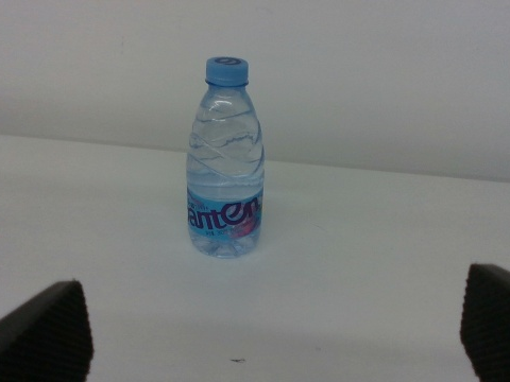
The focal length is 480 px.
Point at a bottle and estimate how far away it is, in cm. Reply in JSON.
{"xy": [224, 160], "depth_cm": 35.8}
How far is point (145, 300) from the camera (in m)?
0.361
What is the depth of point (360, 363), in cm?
32.3
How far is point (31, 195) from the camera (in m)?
0.483
